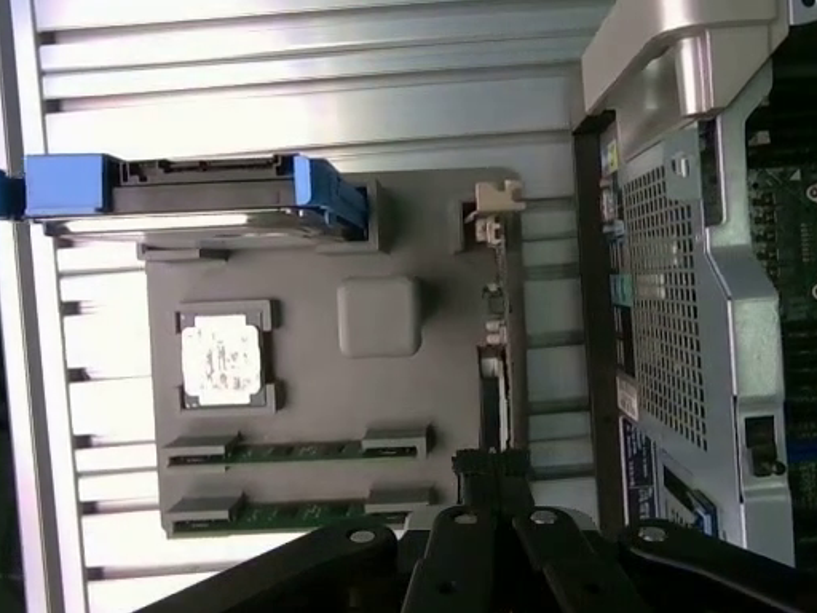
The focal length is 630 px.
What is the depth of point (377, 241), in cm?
32.5
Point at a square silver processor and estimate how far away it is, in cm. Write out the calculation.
Position in the image: (221, 347)
Edge pixels: (220, 316), (223, 404)
Span in the image = sqrt((223 - 220)^2 + (404 - 316)^2) = 88 px
Real span: about 4.9 cm
Depth = focal length * real span / span in the image = 630 * 4.9 / 88 = 35.1 cm
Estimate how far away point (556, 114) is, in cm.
37.1
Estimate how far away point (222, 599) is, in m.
0.082
